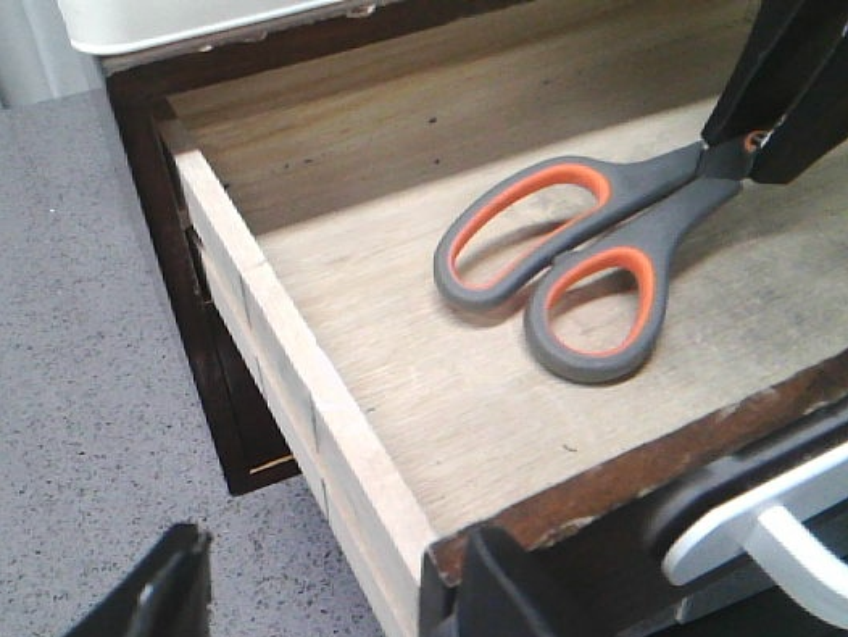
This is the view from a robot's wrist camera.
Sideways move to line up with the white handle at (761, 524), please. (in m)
Right: 0.091 meters.
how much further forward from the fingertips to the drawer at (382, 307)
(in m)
0.175 meters.
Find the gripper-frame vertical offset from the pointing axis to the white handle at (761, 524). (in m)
Down: 0.021 meters.
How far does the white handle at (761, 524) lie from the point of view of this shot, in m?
0.168 meters.
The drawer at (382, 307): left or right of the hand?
Right.
